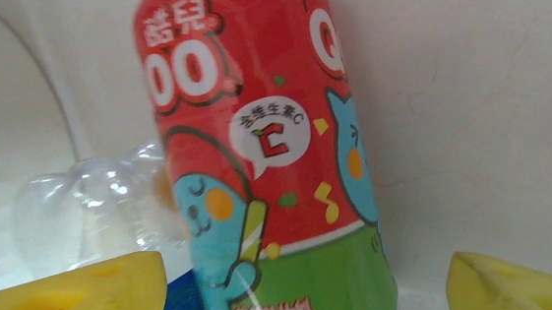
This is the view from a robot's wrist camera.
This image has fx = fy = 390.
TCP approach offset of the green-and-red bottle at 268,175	13 mm
